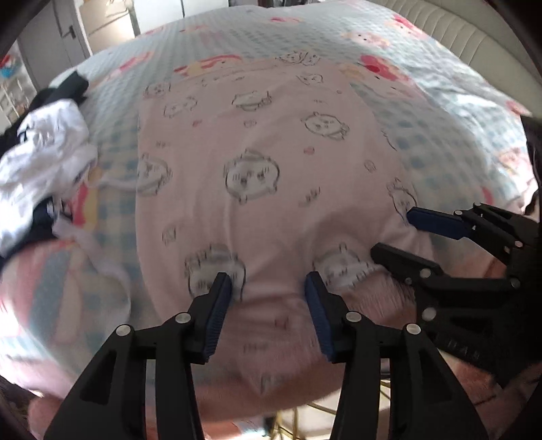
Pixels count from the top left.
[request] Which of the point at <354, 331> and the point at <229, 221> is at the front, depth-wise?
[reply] the point at <354, 331>
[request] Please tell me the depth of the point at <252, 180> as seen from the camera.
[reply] 5.6 in
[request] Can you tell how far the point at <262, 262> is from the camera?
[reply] 4.6 in
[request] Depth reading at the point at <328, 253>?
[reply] 4.8 in
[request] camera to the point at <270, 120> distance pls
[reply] 7.0 in
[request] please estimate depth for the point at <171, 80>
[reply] 10.2 in
